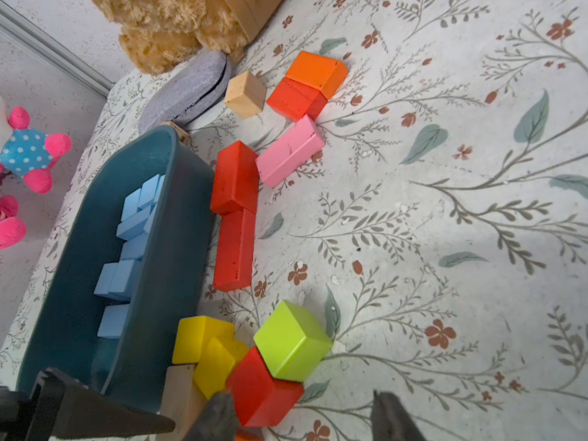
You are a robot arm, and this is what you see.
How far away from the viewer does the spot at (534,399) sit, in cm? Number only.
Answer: 15.0
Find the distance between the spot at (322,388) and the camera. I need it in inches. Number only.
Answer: 8.3
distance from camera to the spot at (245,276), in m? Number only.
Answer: 0.279
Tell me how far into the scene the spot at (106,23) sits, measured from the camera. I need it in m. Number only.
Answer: 0.665
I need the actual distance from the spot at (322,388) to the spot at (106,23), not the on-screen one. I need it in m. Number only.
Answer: 0.734
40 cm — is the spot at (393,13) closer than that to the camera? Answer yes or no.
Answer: yes
